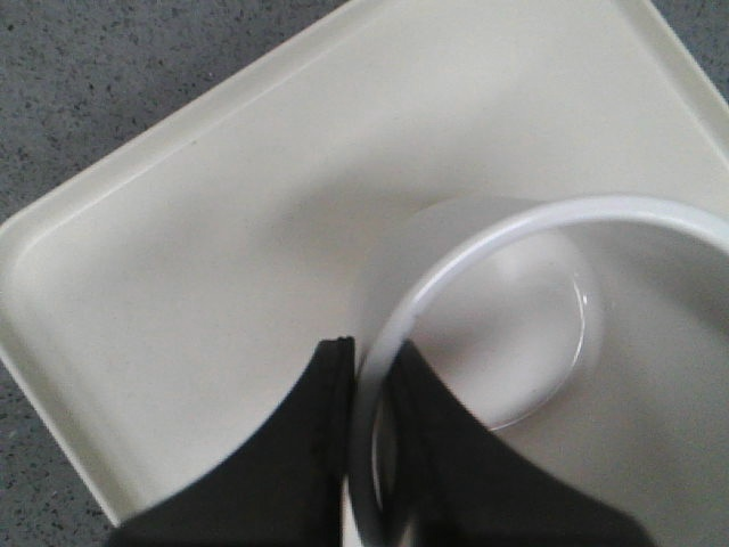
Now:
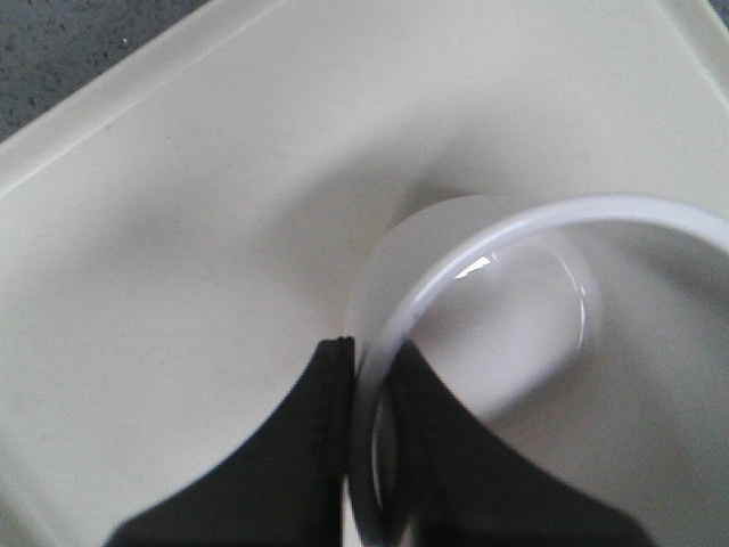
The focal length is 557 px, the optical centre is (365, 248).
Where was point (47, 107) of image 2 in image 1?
[147, 125]
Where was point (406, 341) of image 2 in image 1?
on the gripper
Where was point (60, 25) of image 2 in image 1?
[159, 61]
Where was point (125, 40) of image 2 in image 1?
[211, 74]
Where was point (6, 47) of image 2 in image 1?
[115, 77]
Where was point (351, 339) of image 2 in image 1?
on the gripper
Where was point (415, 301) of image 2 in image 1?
moved
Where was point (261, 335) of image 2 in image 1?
[312, 314]
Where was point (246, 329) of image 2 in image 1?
[300, 309]
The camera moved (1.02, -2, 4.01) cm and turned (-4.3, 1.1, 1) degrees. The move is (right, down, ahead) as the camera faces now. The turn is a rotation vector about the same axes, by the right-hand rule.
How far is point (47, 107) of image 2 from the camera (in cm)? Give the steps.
Match in image 1: (147, 125)
Lens distortion: small
With the camera's turn undone = (147, 125) rotated by (4.3, -1.1, -1) degrees = (128, 83)
Parallax in x = 128 − 47 = 81 px
Pixels from centre = 128 − 365 = -237 px
Depth = (focal length × move right − pixels from centre × move ahead) / parallax = (557 × 1.02 − (-237) × 4.01) / 81 = (568.14 − (-950.37)) / 81 = 1518.51 / 81 = 18.7 cm
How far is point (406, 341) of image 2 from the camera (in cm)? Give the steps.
Match in image 1: it moves with the camera, so can't triangulate
Depth by eye ≈ 11.1 cm
